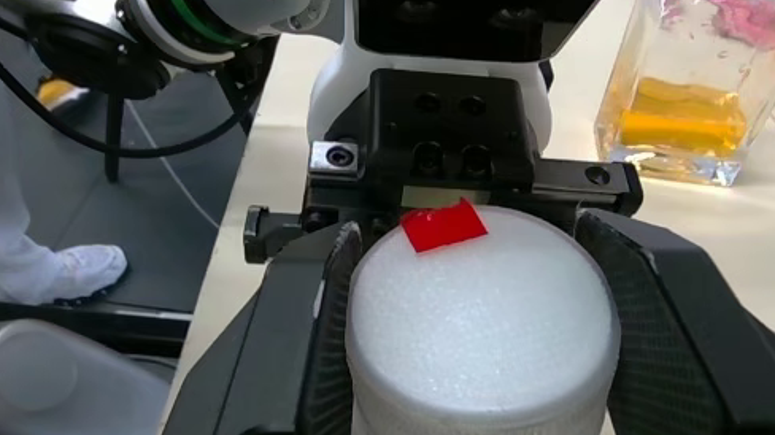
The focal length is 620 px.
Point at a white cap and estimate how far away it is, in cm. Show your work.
Position in the image: (481, 342)
Endpoints: (353, 380), (615, 365)
Size in the image = sqrt((615 - 353)^2 + (380 - 365)^2) = 262 px
Real size: about 3.3 cm
Distance = focal length * real size / size in the image = 620 * 3.3 / 262 = 7.8 cm
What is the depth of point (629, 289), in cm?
8.1
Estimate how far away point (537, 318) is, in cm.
8.0
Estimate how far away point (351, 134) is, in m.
0.15
